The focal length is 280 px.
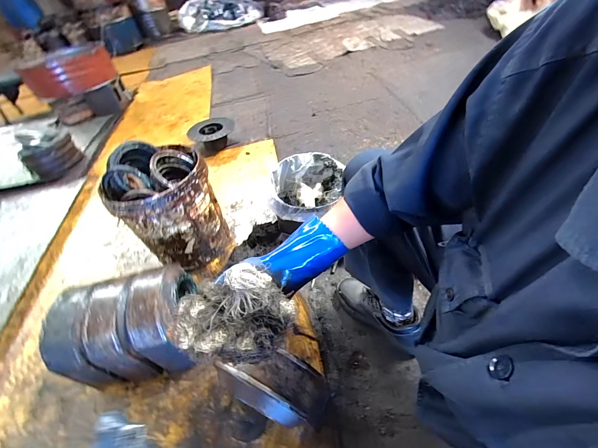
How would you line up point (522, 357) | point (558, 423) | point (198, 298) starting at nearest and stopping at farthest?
point (558, 423) < point (522, 357) < point (198, 298)

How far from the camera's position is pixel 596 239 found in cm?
14.1

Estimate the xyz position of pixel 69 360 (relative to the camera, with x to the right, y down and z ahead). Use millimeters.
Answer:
(-501, 299, 605)

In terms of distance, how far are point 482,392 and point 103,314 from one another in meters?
0.701

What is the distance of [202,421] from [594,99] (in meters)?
0.827

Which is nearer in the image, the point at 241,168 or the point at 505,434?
the point at 505,434

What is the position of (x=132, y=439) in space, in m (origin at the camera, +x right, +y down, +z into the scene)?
(-0.149, 0.192, 0.247)

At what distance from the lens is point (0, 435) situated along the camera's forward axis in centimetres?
67.3

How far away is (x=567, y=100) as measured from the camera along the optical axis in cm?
19.0

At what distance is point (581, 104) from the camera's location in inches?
7.18

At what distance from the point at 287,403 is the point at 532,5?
2.909m

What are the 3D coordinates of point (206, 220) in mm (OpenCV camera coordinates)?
(-289, -12, 872)

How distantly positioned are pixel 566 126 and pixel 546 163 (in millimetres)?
30

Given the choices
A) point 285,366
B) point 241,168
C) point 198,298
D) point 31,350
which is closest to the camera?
point 198,298

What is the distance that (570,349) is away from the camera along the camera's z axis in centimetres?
18.1

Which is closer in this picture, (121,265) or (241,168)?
(121,265)

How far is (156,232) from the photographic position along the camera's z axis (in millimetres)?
797

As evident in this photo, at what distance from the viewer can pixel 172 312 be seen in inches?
24.78

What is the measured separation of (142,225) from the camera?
0.770 metres

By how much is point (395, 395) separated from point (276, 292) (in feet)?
1.545

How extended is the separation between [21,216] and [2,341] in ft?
2.098

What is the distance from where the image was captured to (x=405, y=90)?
173.5 cm

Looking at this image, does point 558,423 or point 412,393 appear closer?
point 558,423
